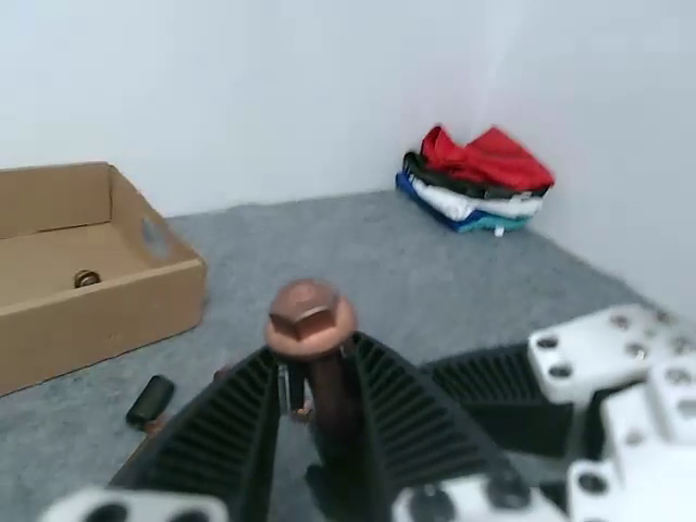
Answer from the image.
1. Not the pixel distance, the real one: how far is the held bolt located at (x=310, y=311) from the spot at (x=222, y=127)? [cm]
roughly 47.1 centimetres
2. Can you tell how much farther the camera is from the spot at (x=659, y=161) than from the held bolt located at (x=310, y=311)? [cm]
roughly 48.1 centimetres
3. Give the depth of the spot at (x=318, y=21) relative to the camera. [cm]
roughly 53.1 centimetres
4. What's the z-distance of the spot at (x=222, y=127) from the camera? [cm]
roughly 53.2 centimetres
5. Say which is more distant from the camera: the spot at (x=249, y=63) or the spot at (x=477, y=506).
the spot at (x=249, y=63)
